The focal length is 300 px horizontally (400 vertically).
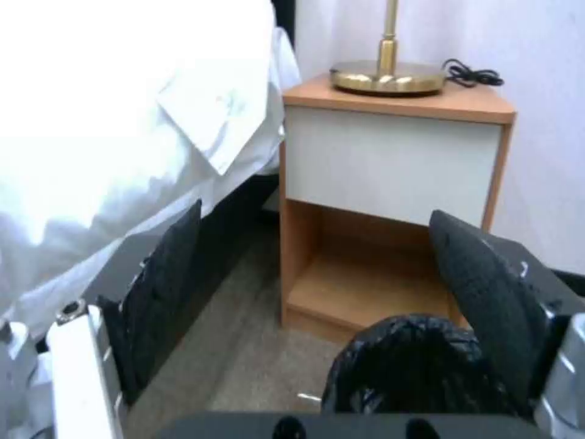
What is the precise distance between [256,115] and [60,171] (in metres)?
0.204

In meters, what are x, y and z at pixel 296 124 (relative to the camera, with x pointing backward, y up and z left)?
(-0.572, 0.135, -0.009)

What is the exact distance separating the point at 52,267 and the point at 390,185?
49.0 cm

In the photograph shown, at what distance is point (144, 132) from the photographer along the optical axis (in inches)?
12.26

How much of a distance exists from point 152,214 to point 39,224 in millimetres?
114

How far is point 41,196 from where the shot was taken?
241mm

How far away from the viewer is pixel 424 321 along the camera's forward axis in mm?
383

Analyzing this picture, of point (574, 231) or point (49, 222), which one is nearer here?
point (49, 222)

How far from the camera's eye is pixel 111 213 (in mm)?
302

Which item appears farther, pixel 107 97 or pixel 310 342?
pixel 310 342

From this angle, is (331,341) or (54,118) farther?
(331,341)

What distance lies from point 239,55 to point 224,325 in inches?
22.12

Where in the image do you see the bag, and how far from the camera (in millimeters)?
(414, 372), 404 millimeters

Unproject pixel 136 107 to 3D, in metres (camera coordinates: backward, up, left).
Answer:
(-0.304, 0.086, 0.160)

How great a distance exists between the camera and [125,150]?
298 mm

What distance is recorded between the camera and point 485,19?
0.715 m

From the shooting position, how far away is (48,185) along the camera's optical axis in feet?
0.798

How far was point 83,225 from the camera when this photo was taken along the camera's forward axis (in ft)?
0.917
